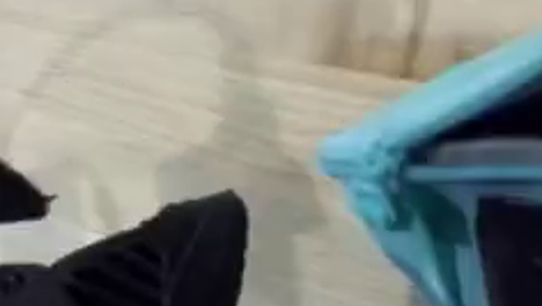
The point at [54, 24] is 0.0 centimetres above the tabletop.
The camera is 25.1 centimetres above the tabletop.
